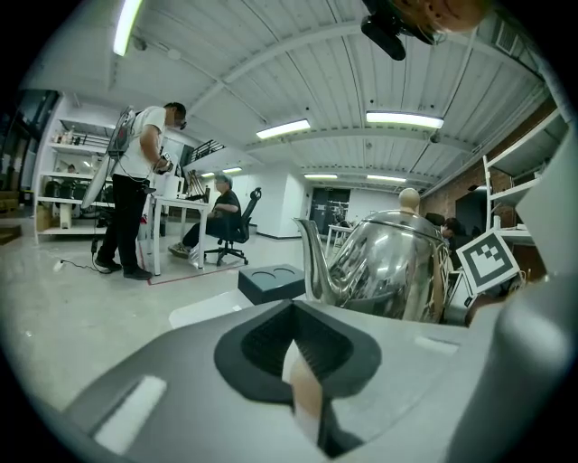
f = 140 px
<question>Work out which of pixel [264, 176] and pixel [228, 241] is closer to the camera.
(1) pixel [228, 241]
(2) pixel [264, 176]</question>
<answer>(1)</answer>
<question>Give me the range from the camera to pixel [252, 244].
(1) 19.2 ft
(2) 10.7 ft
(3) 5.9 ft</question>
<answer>(2)</answer>
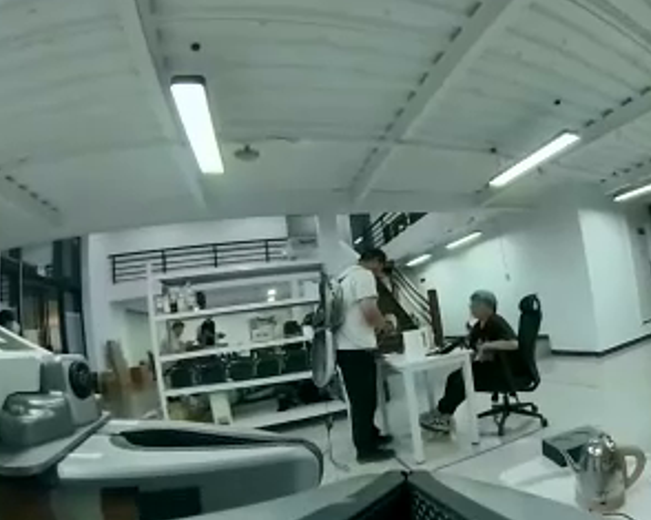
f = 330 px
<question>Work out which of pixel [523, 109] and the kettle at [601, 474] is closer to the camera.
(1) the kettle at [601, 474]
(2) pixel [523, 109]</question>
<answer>(1)</answer>
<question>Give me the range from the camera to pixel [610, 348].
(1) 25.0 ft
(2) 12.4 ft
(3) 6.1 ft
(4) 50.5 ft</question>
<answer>(2)</answer>
